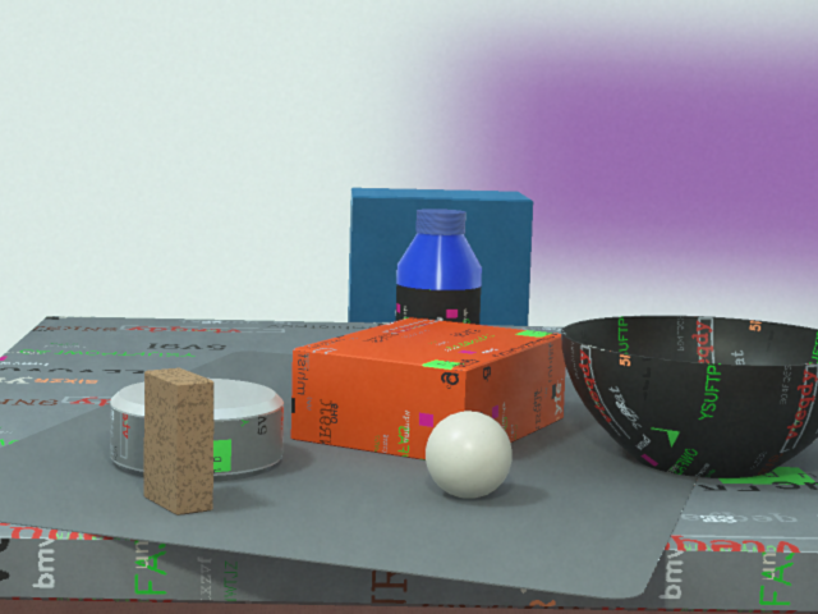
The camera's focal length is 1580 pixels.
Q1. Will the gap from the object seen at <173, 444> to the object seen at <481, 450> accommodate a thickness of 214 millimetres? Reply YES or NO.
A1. NO

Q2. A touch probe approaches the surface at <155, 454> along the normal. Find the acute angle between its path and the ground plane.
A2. 0°

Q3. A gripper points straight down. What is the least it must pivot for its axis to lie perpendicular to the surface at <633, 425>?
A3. 54°

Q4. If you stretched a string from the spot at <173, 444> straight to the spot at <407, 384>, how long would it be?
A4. 154 millimetres

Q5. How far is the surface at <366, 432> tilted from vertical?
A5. 0°

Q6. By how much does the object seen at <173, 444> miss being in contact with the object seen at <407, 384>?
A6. 120 millimetres

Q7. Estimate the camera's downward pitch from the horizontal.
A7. 8°

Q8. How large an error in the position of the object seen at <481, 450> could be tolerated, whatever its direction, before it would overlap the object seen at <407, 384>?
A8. 37 millimetres

